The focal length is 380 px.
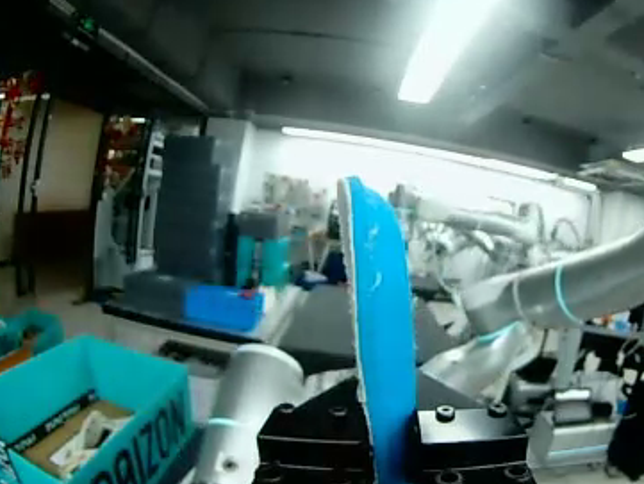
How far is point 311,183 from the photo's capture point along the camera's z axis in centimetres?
509.0

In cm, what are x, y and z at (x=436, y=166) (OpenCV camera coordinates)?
(150.3, -100.5, 479.8)

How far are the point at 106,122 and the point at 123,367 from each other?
4318 mm

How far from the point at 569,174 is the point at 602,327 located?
122.36 inches

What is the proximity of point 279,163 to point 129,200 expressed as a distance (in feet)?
7.00

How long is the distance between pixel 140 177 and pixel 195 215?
2650 mm

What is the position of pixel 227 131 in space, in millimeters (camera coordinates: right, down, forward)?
(-1379, -1540, 5093)

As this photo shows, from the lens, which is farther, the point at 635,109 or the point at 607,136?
the point at 607,136

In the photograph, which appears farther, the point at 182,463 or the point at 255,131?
the point at 255,131

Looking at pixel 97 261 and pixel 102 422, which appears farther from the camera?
pixel 97 261

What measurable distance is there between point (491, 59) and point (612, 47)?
109.5cm

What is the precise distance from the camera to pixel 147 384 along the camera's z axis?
2.176ft

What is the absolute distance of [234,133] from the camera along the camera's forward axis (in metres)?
5.08

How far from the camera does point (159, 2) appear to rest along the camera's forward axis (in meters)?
2.95

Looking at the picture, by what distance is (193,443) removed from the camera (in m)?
0.65

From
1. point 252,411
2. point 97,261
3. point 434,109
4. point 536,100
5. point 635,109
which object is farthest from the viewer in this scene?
point 434,109

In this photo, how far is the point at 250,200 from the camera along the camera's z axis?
206.21 inches

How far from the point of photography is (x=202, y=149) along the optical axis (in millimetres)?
1766

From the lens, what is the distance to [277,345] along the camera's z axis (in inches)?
51.75

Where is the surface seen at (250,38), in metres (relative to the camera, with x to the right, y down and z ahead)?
(-0.854, -2.167, 3.623)

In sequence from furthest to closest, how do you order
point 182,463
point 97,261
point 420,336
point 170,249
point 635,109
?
1. point 97,261
2. point 635,109
3. point 170,249
4. point 420,336
5. point 182,463

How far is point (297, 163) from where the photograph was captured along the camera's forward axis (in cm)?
511.8

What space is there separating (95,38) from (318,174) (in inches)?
132.10
